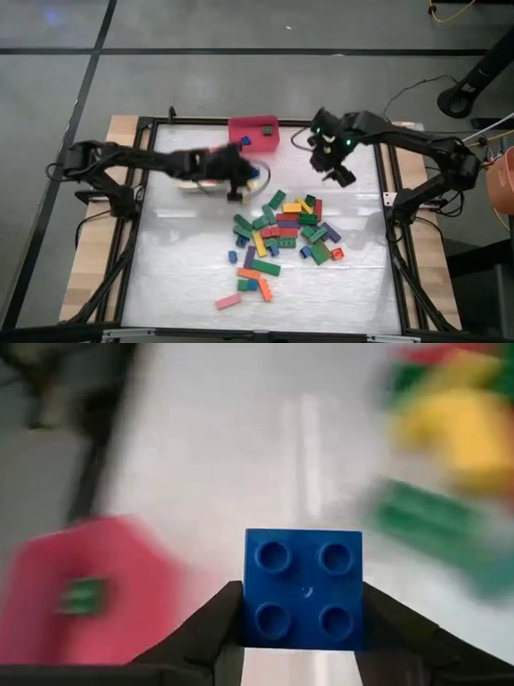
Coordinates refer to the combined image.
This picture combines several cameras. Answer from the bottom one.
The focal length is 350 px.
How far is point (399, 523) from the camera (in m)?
0.221
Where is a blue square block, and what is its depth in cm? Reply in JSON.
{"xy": [303, 590], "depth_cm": 9.3}
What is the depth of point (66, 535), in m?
0.283
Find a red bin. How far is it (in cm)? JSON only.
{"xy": [81, 602], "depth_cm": 30.3}
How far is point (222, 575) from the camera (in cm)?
28.0
